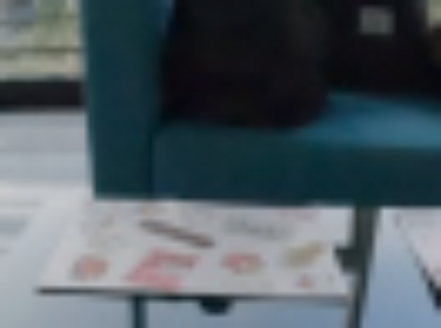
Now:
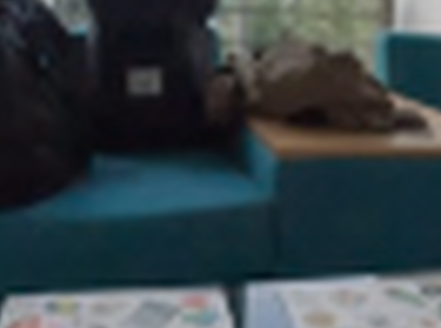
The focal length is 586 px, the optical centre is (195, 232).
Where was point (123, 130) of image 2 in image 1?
[350, 67]
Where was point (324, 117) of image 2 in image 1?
out of view
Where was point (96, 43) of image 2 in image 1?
out of view
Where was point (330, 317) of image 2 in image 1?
out of view
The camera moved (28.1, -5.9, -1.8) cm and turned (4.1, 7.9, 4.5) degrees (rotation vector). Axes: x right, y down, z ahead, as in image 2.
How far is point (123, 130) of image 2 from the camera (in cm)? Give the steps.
Same point in image 1: (350, 67)
Lens distortion: too large to triangulate
Estimated depth: about 120.8 cm
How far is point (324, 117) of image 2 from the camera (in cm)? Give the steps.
Same point in image 1: out of view, so can't triangulate
Estimated depth: about 97.5 cm
